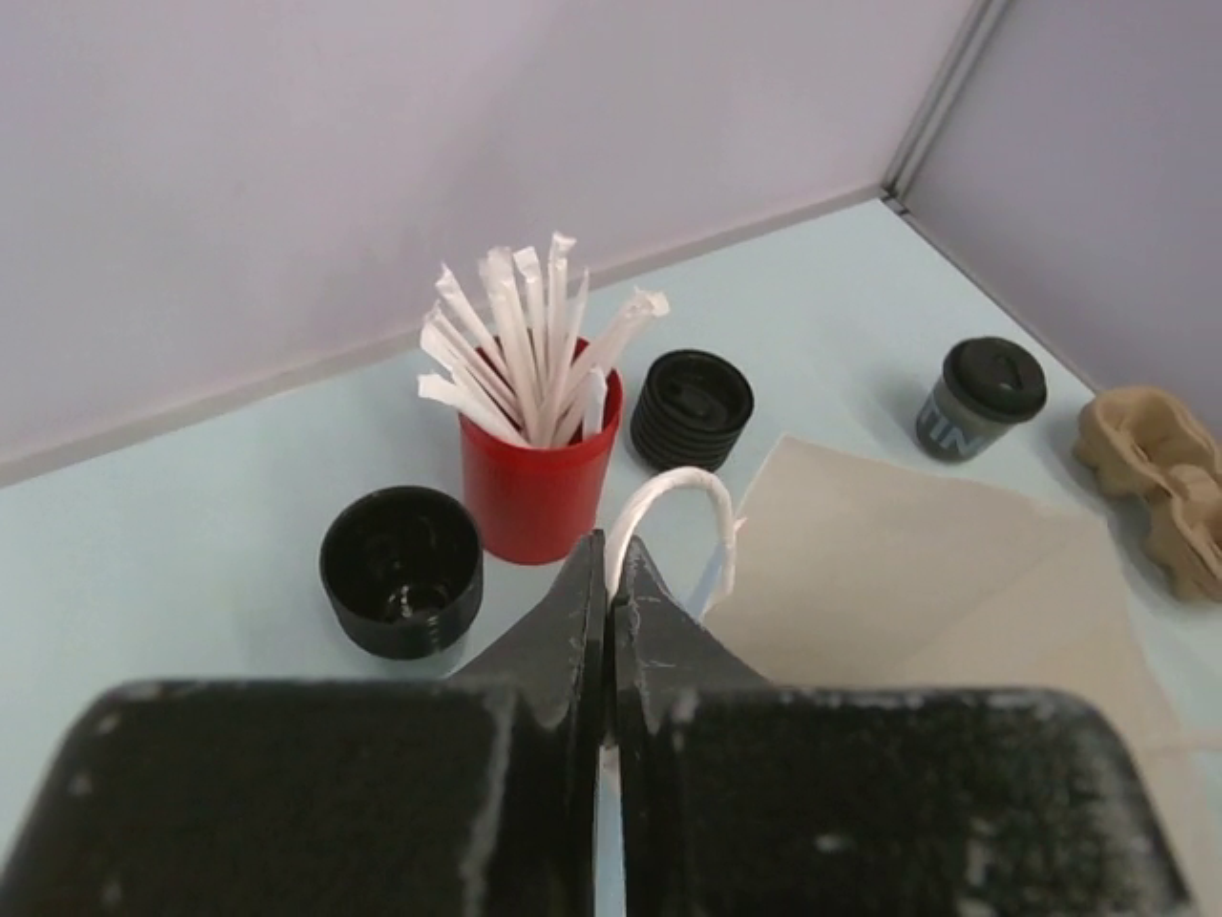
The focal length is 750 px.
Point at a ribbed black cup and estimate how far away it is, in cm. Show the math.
Position in the image: (697, 402)
Edge pixels: (641, 390), (737, 438)
Size in the image = sqrt((737 - 641)^2 + (438 - 390)^2) = 107 px
True size ≈ 8.5 cm
Distance from the camera = focal length * true size / size in the image = 750 * 8.5 / 107 = 59.6 cm
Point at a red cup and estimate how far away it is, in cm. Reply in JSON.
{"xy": [531, 497], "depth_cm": 49.5}
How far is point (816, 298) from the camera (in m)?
0.80
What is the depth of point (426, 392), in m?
0.40
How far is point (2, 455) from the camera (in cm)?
55.3
